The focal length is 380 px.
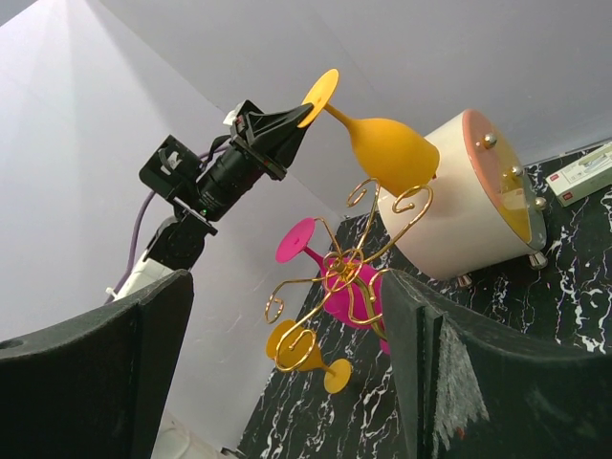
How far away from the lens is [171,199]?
18.71 inches

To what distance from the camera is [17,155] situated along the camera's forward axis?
76.5 cm

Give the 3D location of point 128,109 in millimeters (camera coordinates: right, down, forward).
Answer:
(-432, -299, 905)

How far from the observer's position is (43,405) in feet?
0.20

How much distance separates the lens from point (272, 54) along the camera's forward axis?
848mm

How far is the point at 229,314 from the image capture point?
0.97 metres

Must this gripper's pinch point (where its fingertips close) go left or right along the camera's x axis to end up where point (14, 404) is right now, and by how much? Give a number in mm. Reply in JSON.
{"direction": "left", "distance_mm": 35}

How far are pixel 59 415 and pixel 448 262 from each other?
599 millimetres

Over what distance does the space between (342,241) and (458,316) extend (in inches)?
41.00

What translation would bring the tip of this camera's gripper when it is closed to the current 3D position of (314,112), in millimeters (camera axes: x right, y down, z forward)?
(16, -150, 266)

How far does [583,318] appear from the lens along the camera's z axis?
50.5cm

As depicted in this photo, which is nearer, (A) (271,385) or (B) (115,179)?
(B) (115,179)

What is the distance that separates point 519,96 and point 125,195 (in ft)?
2.80

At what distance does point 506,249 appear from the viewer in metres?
0.55

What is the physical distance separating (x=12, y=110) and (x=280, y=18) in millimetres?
587

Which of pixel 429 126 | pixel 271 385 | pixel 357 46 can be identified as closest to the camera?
pixel 357 46

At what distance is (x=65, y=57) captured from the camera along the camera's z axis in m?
0.84

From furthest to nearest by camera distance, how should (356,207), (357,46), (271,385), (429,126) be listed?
1. (356,207)
2. (271,385)
3. (429,126)
4. (357,46)

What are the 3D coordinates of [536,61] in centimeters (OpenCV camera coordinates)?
(39.3, -29.3, 63.5)

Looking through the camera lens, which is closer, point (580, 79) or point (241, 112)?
point (241, 112)

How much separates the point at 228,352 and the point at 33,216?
20.83 inches

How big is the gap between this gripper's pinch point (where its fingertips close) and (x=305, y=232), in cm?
34.8

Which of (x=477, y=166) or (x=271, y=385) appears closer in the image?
(x=477, y=166)

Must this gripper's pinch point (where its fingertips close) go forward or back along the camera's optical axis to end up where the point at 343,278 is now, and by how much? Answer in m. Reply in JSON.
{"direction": "forward", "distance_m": 0.258}

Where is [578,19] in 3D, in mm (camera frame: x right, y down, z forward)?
(413, -325, 567)

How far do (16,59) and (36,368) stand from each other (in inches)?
39.68

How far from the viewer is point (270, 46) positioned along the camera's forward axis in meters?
0.83
